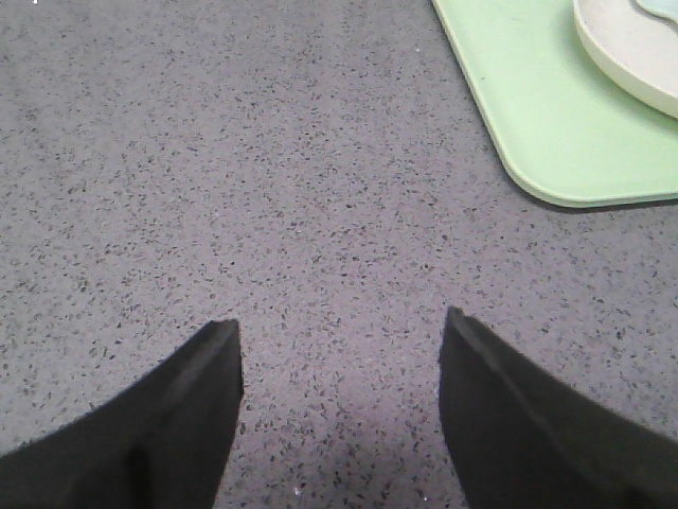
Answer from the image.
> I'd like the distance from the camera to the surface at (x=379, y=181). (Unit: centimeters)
roughly 28.8 cm
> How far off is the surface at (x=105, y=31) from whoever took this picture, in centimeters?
roughly 36.9 cm
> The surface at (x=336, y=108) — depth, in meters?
roughly 0.324 m
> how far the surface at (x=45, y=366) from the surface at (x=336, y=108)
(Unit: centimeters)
roughly 20.8 cm
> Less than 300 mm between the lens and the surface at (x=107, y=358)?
yes
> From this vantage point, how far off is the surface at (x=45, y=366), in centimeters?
roughly 22.2 cm
